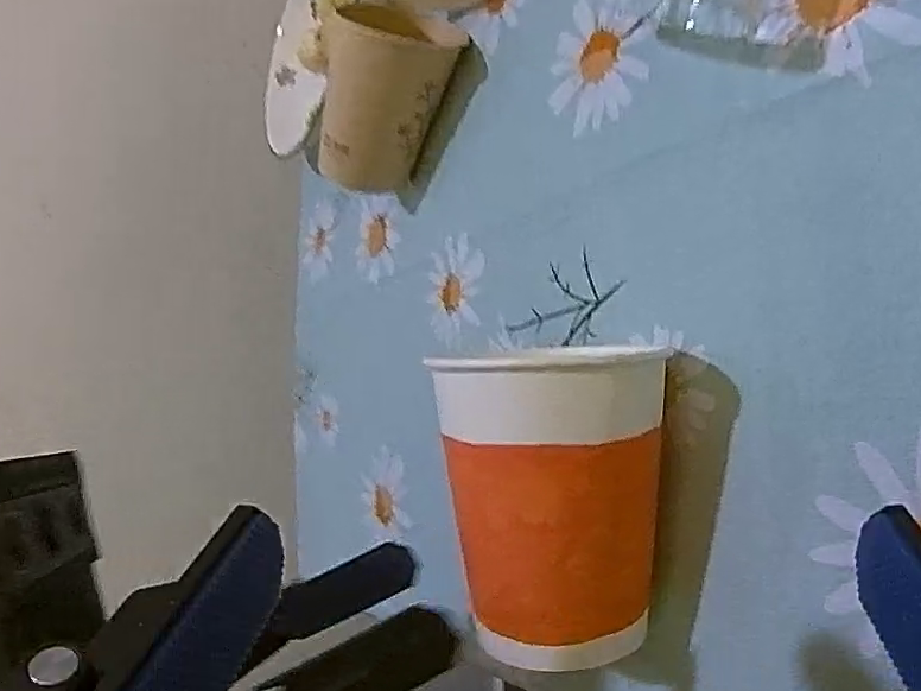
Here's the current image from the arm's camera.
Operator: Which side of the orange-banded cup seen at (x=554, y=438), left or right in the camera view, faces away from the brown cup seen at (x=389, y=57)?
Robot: right
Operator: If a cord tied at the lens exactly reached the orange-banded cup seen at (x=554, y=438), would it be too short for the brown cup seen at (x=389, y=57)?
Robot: yes
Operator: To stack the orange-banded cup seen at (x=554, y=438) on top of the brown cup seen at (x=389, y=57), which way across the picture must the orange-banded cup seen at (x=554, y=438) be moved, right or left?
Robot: left
